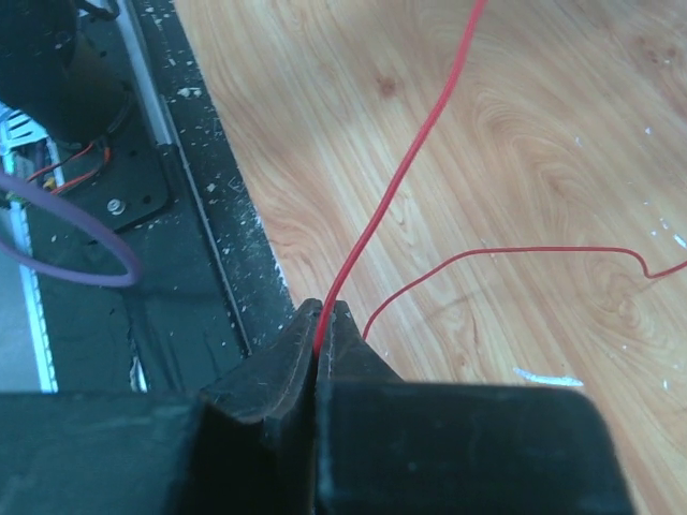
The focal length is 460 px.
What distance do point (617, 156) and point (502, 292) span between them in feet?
0.358

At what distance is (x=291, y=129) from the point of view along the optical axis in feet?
1.039

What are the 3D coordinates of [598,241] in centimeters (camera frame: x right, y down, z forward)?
(14.4, -0.9, 26.0)

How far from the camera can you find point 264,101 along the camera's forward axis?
12.91 inches

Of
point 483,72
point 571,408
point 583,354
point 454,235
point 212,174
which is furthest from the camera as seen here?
point 212,174

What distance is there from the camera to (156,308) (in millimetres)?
289

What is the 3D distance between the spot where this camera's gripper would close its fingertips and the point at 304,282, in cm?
13.4

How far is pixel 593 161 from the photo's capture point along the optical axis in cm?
27.5

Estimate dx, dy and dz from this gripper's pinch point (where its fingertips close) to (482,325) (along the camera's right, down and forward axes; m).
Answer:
(0.085, 0.021, 0.108)

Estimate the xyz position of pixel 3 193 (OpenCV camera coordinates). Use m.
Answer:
(-0.253, -0.048, 0.337)

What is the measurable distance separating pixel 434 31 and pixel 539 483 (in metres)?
0.343

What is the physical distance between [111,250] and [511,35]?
11.95 inches

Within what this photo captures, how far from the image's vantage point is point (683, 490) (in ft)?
0.719

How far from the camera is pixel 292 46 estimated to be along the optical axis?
1.112 ft

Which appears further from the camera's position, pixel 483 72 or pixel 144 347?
pixel 483 72

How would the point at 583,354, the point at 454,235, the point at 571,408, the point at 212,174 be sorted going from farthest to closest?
the point at 212,174 → the point at 454,235 → the point at 583,354 → the point at 571,408

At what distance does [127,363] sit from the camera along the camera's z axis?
11.00 inches

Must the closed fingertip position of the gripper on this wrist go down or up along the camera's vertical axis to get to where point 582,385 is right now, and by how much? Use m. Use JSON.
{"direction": "down", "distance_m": 0.050}

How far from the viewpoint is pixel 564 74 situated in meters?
0.295

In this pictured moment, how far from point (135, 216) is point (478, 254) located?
22.2 centimetres

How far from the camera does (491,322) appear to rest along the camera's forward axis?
25.7cm

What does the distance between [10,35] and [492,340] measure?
0.983 feet

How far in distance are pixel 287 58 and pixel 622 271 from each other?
0.262 m

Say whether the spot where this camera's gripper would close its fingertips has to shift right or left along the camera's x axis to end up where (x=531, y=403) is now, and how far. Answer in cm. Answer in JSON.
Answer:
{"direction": "right", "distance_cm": 2.1}

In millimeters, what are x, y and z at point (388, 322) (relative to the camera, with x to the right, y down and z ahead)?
(26, 37, 267)

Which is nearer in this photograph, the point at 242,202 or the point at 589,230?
the point at 589,230
